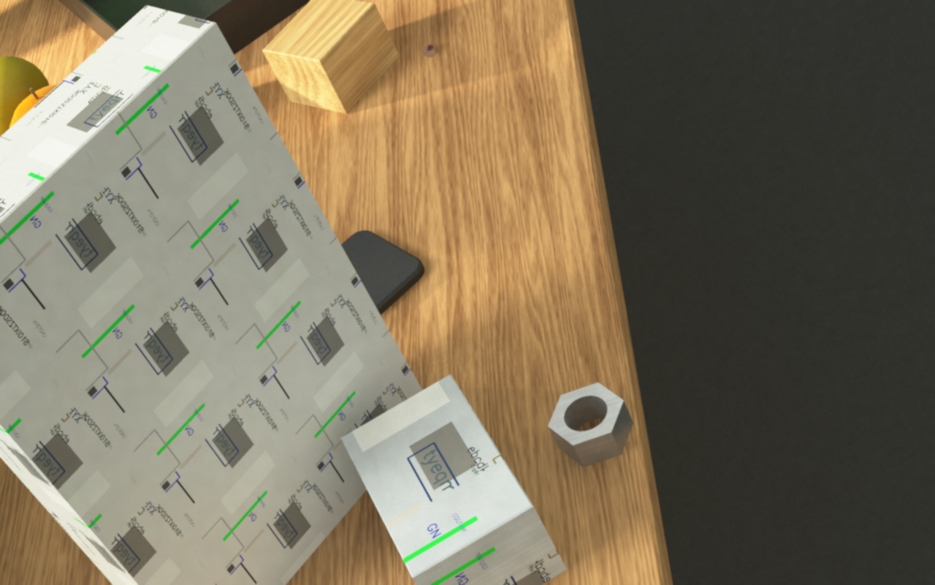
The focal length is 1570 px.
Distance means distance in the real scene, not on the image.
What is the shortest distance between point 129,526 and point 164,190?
0.565 feet

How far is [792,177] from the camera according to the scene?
194.5 centimetres

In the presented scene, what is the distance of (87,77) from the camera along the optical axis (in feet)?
2.458

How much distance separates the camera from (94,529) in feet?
2.537

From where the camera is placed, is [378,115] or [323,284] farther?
[378,115]

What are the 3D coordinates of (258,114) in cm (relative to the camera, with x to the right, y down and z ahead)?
(-10.3, -8.8, 77.8)

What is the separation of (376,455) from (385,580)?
7.2 centimetres

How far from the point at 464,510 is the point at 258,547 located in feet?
0.429

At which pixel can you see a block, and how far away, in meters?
(331, 53), 1.157 meters

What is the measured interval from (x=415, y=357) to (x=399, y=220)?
0.134 m

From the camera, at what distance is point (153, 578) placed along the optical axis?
810 mm

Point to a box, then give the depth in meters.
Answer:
[451, 494], 0.810 meters

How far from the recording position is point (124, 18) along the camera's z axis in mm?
1401

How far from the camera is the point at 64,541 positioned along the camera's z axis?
0.971 metres

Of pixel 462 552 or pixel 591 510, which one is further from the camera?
pixel 591 510

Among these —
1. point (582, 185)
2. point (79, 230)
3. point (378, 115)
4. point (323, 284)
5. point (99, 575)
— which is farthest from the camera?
point (378, 115)

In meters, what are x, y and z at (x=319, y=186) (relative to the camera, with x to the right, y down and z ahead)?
(-0.107, -0.077, 1.134)

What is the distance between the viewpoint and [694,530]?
163.2 cm

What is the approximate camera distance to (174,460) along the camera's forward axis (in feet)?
2.622
